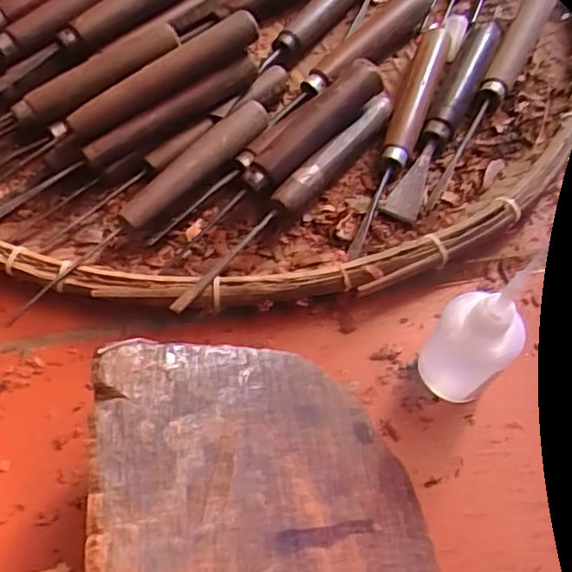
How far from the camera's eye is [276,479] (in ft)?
0.754

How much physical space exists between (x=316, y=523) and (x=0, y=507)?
14.3cm

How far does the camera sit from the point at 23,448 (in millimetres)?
283

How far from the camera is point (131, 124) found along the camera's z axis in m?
0.336

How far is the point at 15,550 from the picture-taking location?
0.262m

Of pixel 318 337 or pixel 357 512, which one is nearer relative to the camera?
pixel 357 512

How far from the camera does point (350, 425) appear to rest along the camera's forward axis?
0.879ft

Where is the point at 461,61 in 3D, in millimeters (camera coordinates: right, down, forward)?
(112, -143, 389)

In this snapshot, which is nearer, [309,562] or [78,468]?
[309,562]

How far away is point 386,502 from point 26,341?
0.631ft

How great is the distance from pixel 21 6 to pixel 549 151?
33.5cm

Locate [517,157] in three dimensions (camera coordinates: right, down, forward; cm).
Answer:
(14.2, -7.9, 37.5)

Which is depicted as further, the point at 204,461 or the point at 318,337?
the point at 318,337

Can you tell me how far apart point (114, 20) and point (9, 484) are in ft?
0.903

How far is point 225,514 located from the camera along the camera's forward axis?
214mm

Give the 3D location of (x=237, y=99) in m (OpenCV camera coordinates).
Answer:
(-0.029, -0.110, 0.359)

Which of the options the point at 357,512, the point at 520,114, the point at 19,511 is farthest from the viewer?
the point at 520,114

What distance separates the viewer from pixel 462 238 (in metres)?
0.325

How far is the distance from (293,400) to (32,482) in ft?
0.411

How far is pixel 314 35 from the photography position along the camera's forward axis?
16.13 inches

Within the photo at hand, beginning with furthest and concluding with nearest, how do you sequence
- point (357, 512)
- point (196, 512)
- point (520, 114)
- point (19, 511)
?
1. point (520, 114)
2. point (19, 511)
3. point (357, 512)
4. point (196, 512)

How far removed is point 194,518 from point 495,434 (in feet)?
0.522

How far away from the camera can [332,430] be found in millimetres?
259
